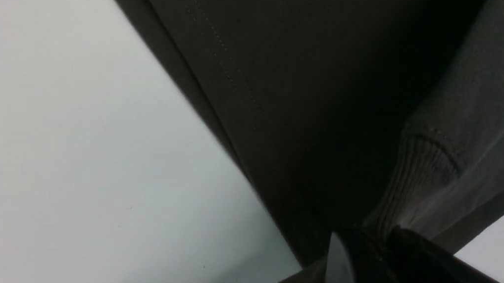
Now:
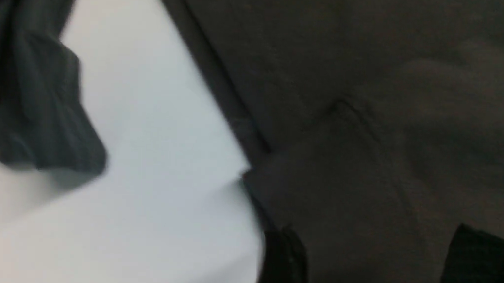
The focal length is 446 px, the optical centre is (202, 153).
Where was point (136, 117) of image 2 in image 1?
out of view
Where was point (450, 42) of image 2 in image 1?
out of view
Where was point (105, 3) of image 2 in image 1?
out of view
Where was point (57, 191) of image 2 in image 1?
out of view
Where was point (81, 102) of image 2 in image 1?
out of view
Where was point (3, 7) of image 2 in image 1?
out of view
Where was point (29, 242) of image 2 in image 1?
out of view
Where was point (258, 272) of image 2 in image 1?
on the gripper
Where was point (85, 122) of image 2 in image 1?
out of view
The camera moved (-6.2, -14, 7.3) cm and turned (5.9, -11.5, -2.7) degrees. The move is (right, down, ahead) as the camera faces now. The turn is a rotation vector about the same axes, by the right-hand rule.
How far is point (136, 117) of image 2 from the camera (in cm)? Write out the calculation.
Match in image 1: out of view, so can't triangulate
Depth by eye ≈ 19.4 cm
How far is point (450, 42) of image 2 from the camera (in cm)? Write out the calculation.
Match in image 1: out of view, so can't triangulate
Depth by eye ≈ 17.9 cm
